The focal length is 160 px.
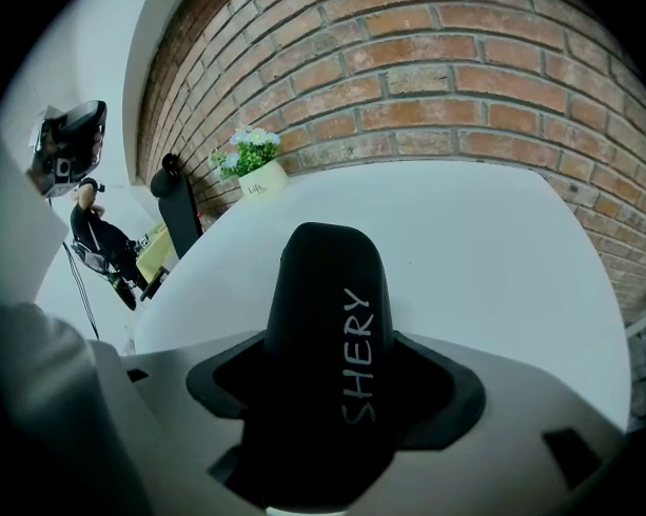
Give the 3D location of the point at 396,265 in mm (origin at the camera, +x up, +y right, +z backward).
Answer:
(-8, 74, -150)

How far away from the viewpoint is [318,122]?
0.30m

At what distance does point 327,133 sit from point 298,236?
1.118 feet

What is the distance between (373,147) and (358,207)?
0.617ft

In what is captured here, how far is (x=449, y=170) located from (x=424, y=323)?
0.28 meters

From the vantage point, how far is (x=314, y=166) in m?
0.40

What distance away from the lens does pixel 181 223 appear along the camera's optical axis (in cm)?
72.2

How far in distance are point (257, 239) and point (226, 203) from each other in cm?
66.2

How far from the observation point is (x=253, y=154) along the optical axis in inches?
12.13

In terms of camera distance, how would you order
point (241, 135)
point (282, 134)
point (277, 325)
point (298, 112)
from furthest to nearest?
point (282, 134)
point (298, 112)
point (241, 135)
point (277, 325)

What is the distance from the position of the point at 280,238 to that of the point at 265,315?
126 millimetres

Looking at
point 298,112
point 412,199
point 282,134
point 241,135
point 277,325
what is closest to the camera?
point 277,325

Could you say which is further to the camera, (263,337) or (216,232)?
(216,232)

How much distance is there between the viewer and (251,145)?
11.50 inches

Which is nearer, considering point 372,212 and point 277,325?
point 277,325

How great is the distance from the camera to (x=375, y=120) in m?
0.25

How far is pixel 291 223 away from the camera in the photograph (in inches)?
10.48

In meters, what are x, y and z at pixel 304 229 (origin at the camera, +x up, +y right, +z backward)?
(0.021, -0.014, -0.112)

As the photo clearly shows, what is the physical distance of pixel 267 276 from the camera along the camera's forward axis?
204 millimetres

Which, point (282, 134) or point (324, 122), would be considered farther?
point (282, 134)

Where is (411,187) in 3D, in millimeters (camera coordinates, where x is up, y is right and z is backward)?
(112, 141, -221)

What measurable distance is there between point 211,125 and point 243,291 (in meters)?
0.61

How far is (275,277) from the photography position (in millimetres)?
196
